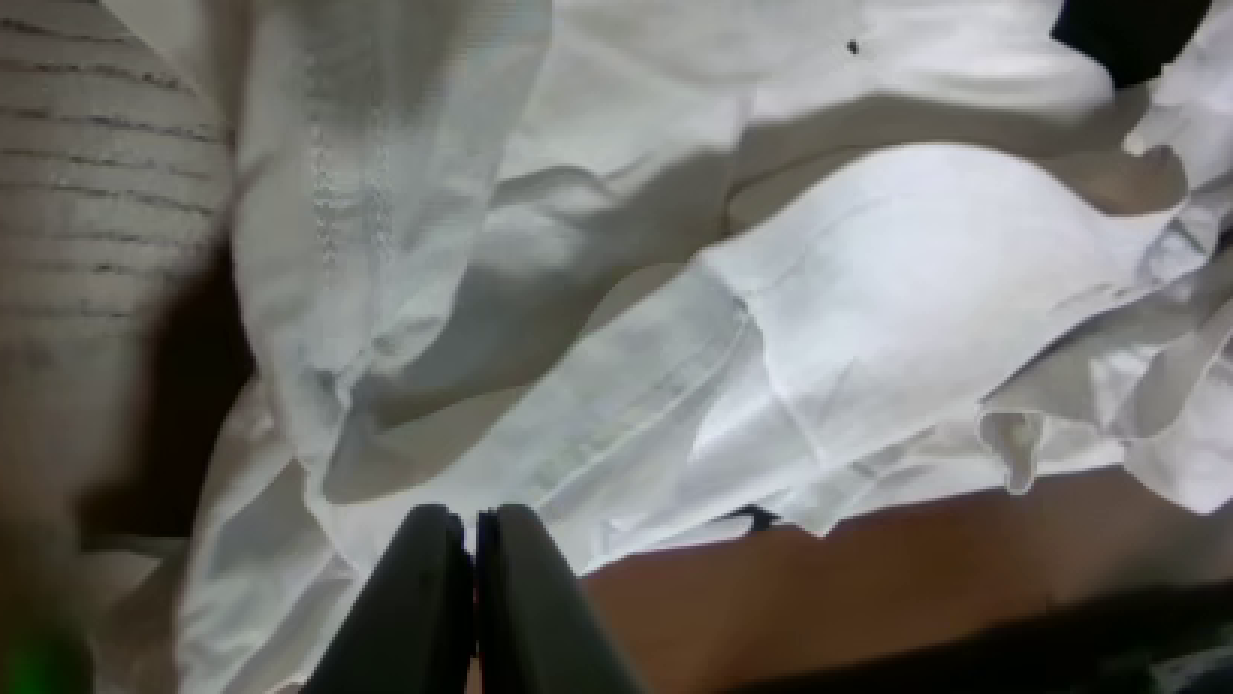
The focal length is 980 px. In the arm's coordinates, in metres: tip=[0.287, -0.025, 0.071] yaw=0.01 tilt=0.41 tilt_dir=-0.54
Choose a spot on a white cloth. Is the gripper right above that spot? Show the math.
White cloth: pixel (697, 179)
Going straight down, the gripper lands at: (353, 279)
Offset right in the picture ≈ 0.061 m
Offset up in the picture ≈ -0.010 m (as if seen from straight overhead; perspective puts the point's pixel above the landing spot)
Picture right, in the arm's axes = (cos(yaw), sin(yaw)) = (cos(0.01), sin(0.01)) = (1.000, 0.010)
Picture up, in the arm's axes = (-sin(yaw), cos(yaw)) = (-0.010, 1.000)
Move = offset right × picture right + offset up × picture up = 0.061 × (1.000, 0.010) + (-0.010) × (-0.010, 1.000) = (0.061, -0.009) m
Goal = tip + move = (0.287, -0.025) + (0.061, -0.009) = (0.348, -0.034) m
Distance to move = √(0.061² + (-0.009)²) = 0.062 m
Lined up (within 0.02 m)? 0.062 ≥ 0.02, so no
